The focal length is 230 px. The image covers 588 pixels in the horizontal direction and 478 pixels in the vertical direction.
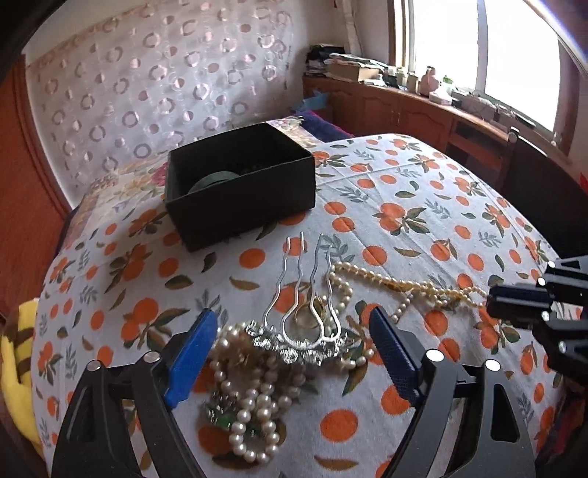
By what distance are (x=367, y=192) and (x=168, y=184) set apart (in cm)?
20.2

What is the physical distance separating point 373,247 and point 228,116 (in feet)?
6.694

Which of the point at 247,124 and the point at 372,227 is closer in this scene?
the point at 372,227

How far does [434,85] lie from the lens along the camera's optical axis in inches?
37.76

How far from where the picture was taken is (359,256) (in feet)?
0.584

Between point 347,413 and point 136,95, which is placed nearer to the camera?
point 347,413

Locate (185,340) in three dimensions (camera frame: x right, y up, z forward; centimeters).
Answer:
(-4.5, -3.8, 8.2)

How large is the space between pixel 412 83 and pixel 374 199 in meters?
1.652

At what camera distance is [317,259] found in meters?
0.179

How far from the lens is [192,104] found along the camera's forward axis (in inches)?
57.95

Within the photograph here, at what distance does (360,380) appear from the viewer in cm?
11.6

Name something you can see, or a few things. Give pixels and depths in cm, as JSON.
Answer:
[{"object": "silver hair comb", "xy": [288, 353], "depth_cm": 11.2}, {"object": "black box", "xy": [239, 184], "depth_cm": 16.4}]

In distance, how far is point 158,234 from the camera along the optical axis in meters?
0.211

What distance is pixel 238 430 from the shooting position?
0.088 m

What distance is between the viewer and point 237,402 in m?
0.102

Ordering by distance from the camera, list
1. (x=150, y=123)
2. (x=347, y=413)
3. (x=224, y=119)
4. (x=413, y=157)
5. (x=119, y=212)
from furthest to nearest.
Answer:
(x=224, y=119) → (x=150, y=123) → (x=119, y=212) → (x=413, y=157) → (x=347, y=413)

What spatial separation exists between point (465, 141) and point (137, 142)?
7.686 feet

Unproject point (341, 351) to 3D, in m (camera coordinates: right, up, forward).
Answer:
(0.030, -0.063, 0.129)
